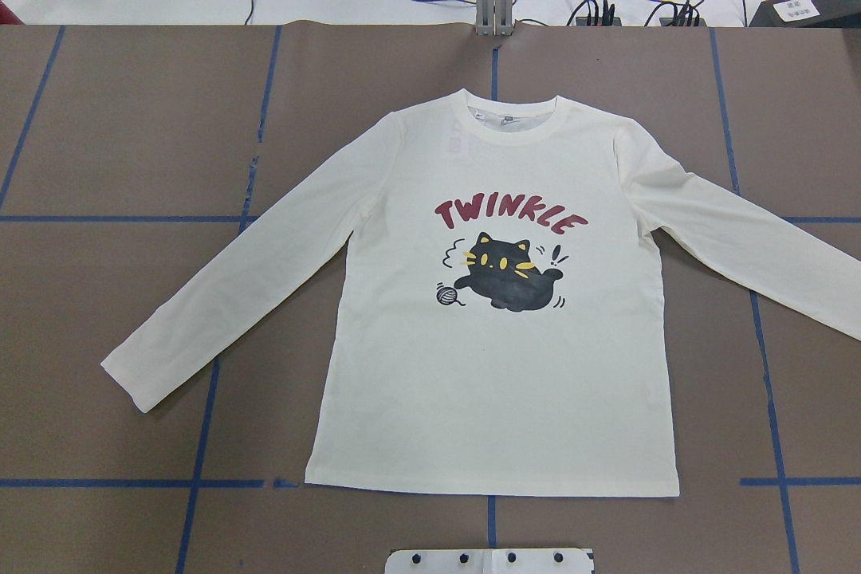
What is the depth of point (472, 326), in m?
0.831
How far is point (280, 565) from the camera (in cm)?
71.6
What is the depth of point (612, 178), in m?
0.928
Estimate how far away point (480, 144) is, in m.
0.941
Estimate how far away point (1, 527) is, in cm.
72.6
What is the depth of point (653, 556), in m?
0.729
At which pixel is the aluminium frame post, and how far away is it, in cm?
(493, 17), 99.0 cm
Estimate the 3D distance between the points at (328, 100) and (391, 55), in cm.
14.4
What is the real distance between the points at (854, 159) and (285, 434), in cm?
100.3
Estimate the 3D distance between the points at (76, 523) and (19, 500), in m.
0.084
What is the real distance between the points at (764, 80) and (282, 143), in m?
0.850
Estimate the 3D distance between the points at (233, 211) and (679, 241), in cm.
71.3
